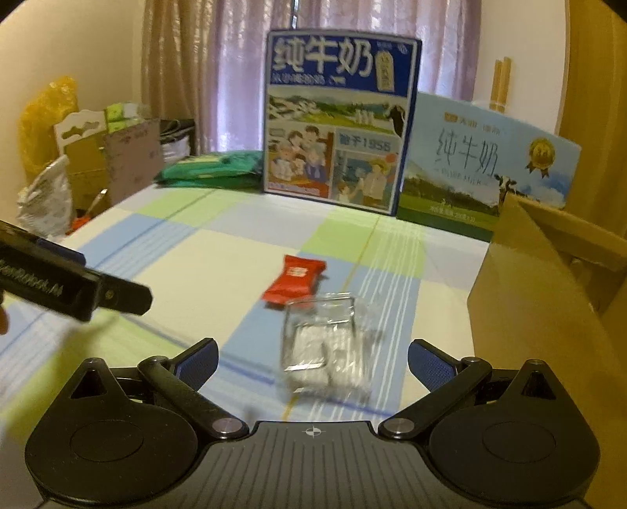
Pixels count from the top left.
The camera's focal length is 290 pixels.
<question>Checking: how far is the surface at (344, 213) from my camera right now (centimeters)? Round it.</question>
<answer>44</answer>
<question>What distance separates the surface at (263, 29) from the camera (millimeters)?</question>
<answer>1035</answer>
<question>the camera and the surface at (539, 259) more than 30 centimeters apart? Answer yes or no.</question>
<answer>no</answer>
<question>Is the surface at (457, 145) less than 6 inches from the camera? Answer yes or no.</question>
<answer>no</answer>
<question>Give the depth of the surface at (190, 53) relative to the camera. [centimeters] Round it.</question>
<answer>117</answer>
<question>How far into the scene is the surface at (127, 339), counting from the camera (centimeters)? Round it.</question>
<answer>22</answer>
